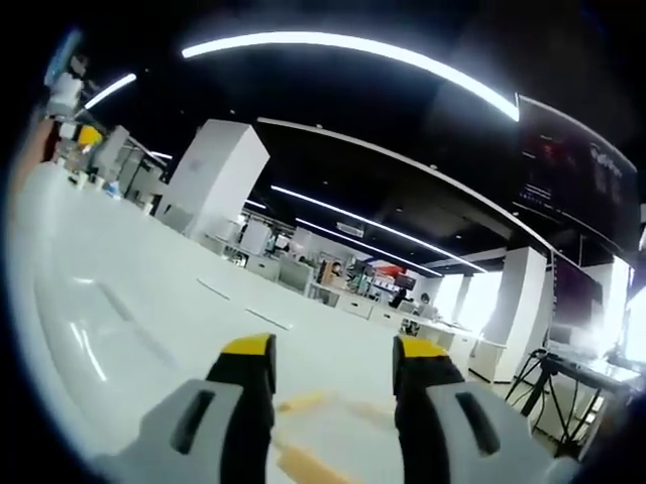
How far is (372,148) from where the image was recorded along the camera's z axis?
8.576 feet

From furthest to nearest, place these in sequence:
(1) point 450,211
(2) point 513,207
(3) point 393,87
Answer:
1. (1) point 450,211
2. (2) point 513,207
3. (3) point 393,87

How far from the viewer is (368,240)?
4.948 m

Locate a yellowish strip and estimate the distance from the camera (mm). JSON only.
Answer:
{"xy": [313, 403], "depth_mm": 210}

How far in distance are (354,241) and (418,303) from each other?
7.027 feet

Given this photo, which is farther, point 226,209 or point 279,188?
point 279,188

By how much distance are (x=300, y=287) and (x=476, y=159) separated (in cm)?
272.0

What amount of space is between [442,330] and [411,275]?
247.2 centimetres

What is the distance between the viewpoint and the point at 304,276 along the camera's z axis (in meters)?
2.232

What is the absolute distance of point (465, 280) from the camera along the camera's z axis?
467.6cm

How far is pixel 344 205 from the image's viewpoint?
4886 mm

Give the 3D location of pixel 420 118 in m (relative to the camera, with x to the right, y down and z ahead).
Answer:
(0.987, -1.467, 2.005)

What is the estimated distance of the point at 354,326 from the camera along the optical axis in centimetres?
79.7

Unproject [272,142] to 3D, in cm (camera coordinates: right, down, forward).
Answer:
(-115.4, -186.9, 344.3)

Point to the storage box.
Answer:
(101, 333)

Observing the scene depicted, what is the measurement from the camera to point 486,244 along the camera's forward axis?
390.7cm

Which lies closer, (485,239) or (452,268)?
(485,239)

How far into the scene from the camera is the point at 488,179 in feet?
7.704

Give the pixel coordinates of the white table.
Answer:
(151, 252)

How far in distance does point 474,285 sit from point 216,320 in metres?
5.782
